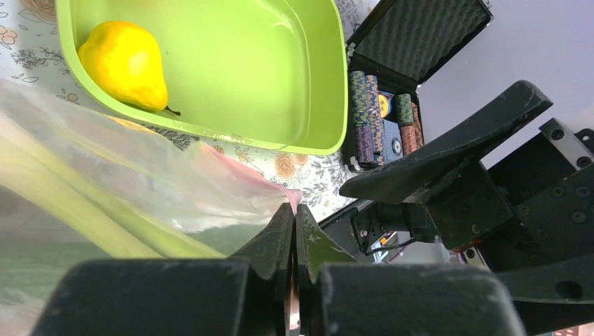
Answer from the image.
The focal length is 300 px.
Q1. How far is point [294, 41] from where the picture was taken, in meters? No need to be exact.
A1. About 0.51 meters from the camera.

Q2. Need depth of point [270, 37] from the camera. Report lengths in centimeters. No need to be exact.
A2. Somewhere near 48 centimeters.

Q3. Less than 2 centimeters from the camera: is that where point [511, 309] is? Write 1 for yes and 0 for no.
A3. 0

